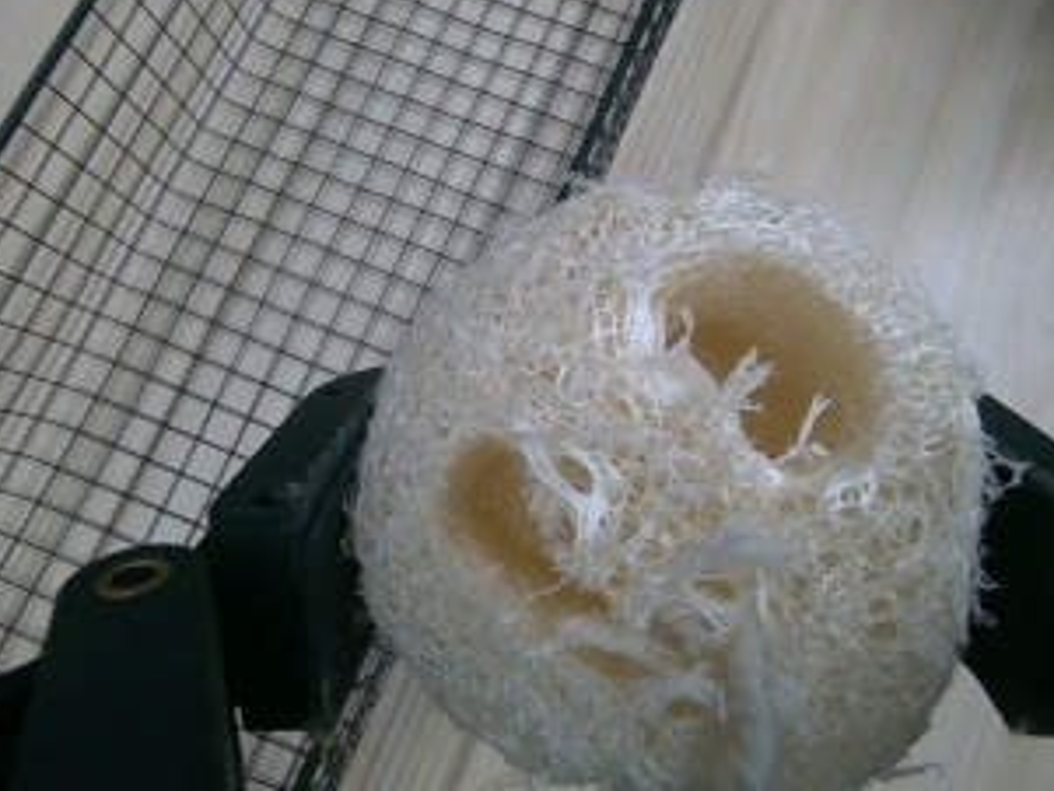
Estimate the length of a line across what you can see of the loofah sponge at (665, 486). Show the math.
Real size: about 5.9 cm
Endpoints: (362, 486), (985, 486)
Size in the image = 985 - 362 = 623 px
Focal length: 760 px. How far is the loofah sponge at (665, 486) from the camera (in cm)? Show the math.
Distance = focal length * real size / size in the image = 760 * 5.9 / 623 = 7.2 cm
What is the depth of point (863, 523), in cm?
6.7
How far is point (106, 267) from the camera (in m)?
0.27
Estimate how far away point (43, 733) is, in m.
0.05
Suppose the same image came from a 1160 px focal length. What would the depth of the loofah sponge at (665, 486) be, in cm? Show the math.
Distance = focal length * real size / size in the image = 1160 * 5.9 / 623 = 11.0 cm
